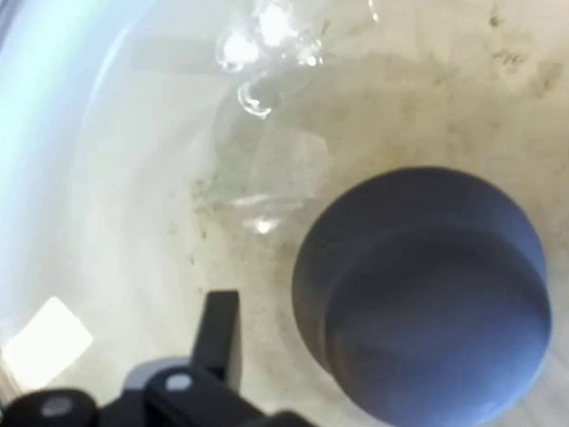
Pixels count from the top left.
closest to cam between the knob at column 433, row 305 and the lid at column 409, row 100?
The knob
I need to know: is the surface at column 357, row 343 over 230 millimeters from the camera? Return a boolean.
False
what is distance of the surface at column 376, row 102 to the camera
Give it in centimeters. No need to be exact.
Roughly 26 centimeters
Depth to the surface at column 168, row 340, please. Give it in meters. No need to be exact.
Roughly 0.28 meters
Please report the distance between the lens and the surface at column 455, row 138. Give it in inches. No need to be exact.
Roughly 10 inches
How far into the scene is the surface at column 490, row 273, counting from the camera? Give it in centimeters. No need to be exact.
Roughly 15 centimeters
